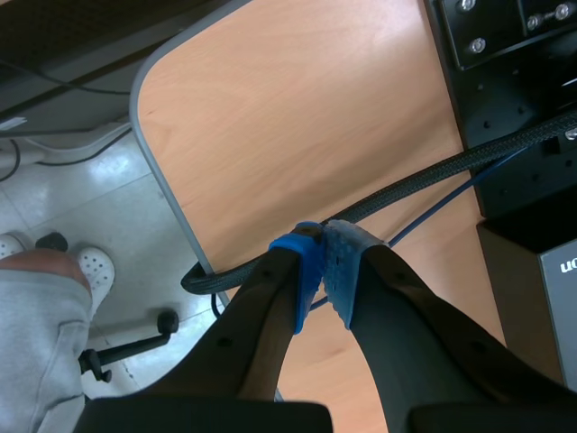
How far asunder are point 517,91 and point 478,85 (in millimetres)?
33

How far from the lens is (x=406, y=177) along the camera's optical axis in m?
0.279

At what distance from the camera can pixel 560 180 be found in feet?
0.993

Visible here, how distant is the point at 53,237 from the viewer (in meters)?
1.023

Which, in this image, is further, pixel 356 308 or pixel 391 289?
pixel 356 308

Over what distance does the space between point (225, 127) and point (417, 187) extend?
0.157 metres

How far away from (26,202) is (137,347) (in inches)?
20.39

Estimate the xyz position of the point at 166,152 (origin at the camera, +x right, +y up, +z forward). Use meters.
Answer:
(-0.099, 0.056, 0.280)

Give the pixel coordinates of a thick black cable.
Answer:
(423,179)

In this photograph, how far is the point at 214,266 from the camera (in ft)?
1.015

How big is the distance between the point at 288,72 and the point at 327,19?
0.048 metres

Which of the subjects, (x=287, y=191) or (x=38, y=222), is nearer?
(x=287, y=191)

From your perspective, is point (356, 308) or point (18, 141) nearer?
point (356, 308)

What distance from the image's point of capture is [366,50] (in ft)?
0.889

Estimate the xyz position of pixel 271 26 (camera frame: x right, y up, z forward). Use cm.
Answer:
(-1.4, 14.5, 26.1)

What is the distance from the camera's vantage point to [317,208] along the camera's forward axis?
0.303 meters

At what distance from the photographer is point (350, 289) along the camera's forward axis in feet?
0.363

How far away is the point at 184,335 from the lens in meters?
1.149
